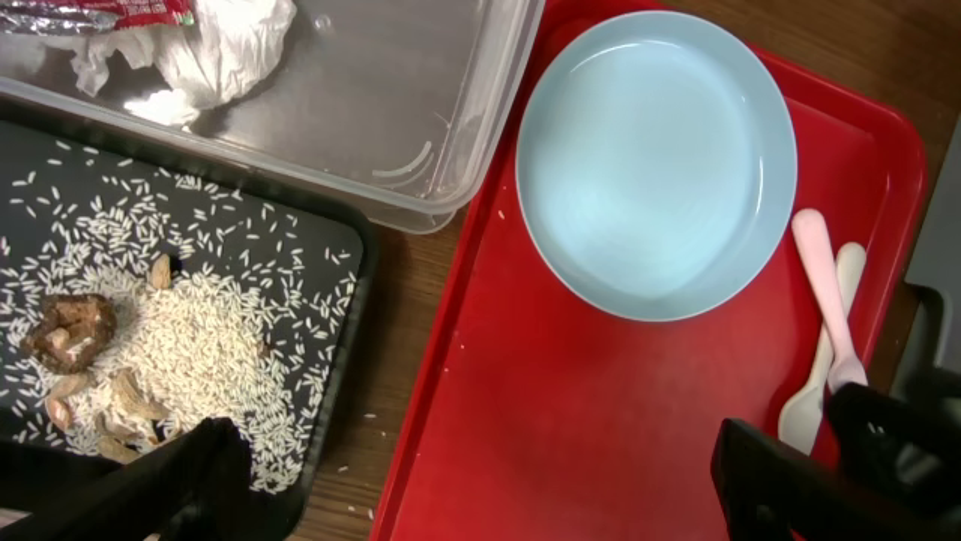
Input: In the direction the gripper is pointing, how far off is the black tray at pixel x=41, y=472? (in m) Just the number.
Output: 0.111
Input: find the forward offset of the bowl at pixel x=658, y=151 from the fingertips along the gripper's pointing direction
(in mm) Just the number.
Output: 244
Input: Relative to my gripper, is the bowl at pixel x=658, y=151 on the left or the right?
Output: right
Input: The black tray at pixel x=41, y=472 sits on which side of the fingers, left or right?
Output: left
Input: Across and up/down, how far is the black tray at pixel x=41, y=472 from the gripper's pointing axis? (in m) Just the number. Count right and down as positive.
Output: (-0.233, 0.135)
